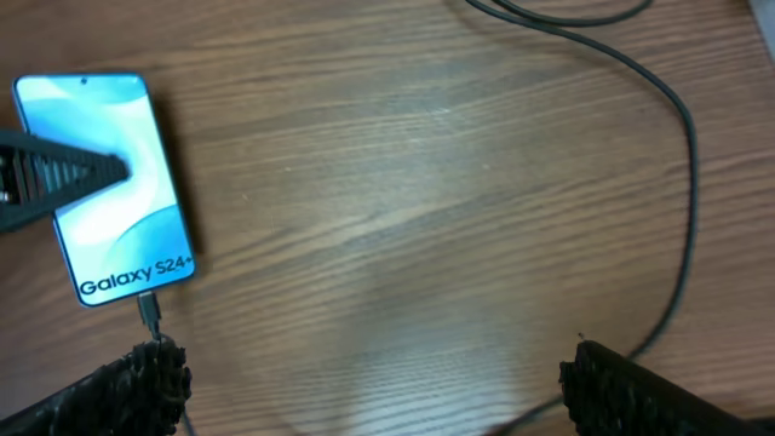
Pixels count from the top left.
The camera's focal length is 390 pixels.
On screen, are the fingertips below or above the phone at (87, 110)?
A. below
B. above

A

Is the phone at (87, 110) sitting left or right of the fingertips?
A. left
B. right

A

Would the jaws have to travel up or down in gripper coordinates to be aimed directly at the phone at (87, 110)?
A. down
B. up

B

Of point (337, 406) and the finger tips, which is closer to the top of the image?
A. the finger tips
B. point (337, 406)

A

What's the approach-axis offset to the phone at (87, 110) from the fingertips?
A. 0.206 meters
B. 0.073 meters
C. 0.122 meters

A

